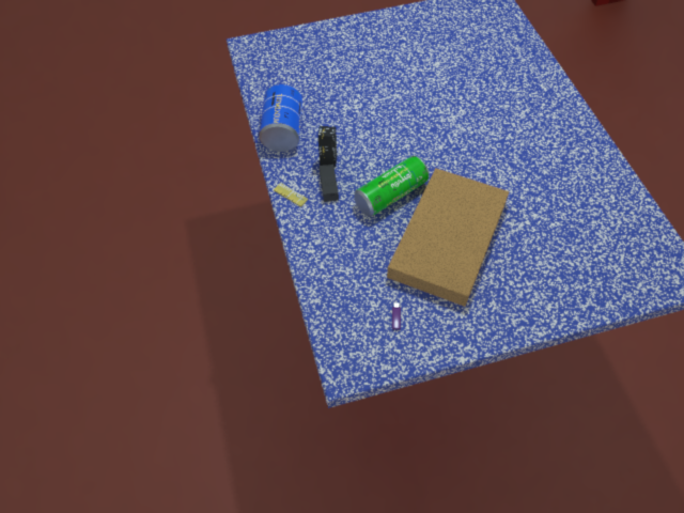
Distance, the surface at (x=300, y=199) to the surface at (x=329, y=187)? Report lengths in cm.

5.6cm

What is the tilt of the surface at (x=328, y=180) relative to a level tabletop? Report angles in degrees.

0 degrees

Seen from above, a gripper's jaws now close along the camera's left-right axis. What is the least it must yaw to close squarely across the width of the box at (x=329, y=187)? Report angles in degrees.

6 degrees

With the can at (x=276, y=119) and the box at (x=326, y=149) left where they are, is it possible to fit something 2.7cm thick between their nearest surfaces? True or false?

True

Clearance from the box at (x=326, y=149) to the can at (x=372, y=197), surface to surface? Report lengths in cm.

8.5cm

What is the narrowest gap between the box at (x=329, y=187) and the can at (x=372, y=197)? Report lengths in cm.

2.9cm

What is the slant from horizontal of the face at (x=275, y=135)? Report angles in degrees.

90 degrees

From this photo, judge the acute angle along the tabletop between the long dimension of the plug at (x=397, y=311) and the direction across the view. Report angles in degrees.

87 degrees

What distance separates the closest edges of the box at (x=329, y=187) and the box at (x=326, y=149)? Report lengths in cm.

0.9cm

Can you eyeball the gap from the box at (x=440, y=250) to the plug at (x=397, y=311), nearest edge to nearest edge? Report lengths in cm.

3.9cm

